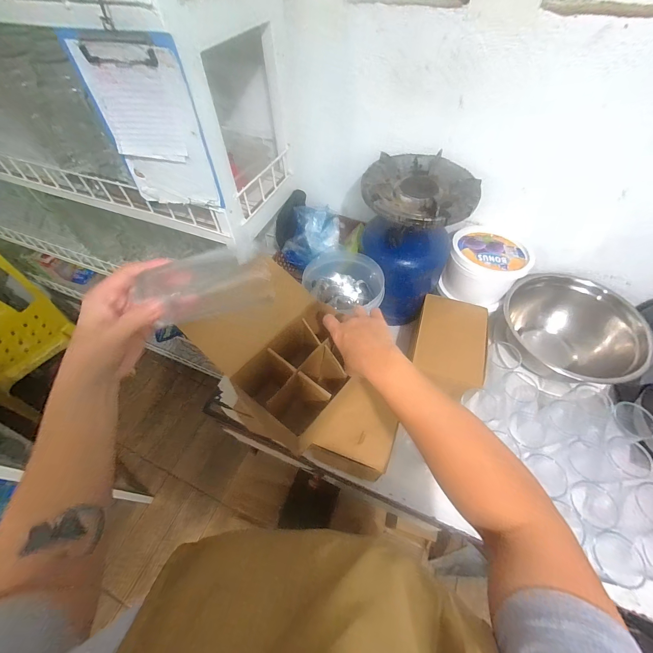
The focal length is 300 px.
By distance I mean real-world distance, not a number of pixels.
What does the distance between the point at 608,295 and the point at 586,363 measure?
16.2 centimetres

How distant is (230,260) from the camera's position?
0.374 m

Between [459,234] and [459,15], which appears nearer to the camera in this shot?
[459,15]

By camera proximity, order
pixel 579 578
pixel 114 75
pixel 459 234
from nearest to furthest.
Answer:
pixel 579 578, pixel 114 75, pixel 459 234

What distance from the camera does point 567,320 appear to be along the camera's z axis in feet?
2.344

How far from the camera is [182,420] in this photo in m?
1.430

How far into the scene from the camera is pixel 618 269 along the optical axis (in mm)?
714

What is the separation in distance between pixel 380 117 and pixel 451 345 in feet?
1.672

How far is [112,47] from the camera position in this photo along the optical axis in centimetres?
35.9

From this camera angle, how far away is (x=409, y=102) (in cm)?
59.6

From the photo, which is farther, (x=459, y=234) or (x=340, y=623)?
(x=459, y=234)

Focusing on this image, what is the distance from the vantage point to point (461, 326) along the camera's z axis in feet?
2.052

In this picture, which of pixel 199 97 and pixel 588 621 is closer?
pixel 588 621

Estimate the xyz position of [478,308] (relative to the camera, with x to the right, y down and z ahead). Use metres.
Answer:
(0.330, -0.038, 0.646)

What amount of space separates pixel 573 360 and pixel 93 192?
46.55 inches

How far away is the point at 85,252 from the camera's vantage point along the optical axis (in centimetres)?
101.2

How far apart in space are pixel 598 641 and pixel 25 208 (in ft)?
5.476

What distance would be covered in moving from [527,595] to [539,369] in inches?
22.72

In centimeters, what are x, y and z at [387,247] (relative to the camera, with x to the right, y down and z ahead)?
(13.1, -16.9, 63.9)

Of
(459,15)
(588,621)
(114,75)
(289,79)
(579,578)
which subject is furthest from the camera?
(289,79)

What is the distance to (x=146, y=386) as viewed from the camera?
53.82 inches

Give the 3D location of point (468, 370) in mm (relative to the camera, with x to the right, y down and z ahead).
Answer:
(284, 88, 595)

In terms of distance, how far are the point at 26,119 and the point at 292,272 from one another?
66.5 centimetres
